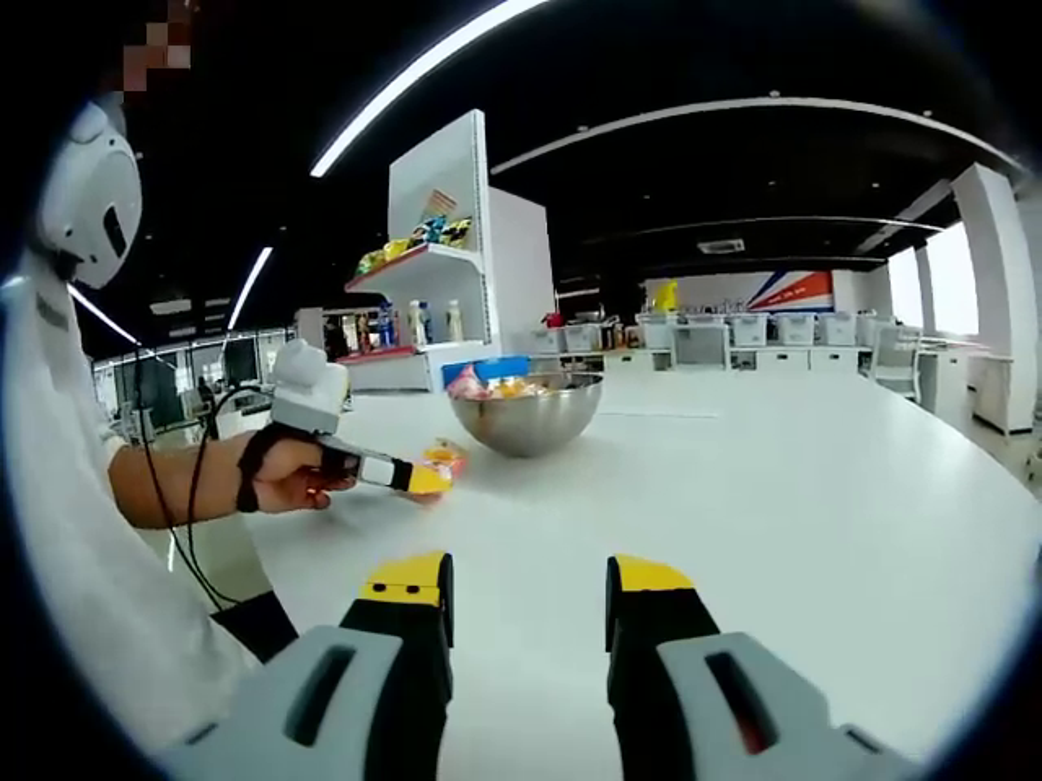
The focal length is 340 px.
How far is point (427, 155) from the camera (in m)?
1.44
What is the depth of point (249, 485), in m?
0.20
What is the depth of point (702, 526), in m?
0.22
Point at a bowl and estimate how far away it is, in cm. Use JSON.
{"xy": [523, 427], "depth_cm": 36.3}
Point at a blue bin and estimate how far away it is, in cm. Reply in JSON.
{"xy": [500, 366], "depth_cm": 116.0}
